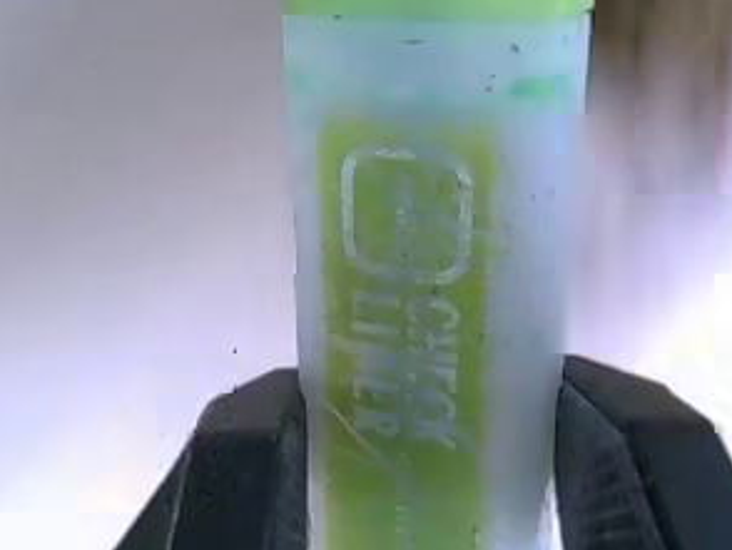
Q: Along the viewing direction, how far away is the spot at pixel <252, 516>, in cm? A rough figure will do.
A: About 7 cm.
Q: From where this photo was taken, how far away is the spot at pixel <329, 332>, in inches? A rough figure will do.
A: About 3 in.
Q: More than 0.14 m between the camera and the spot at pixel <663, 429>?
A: No.
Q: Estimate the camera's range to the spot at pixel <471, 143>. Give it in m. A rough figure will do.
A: About 0.08 m.
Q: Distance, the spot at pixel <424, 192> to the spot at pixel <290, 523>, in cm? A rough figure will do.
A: About 3 cm.
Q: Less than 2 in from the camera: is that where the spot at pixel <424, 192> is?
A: No.
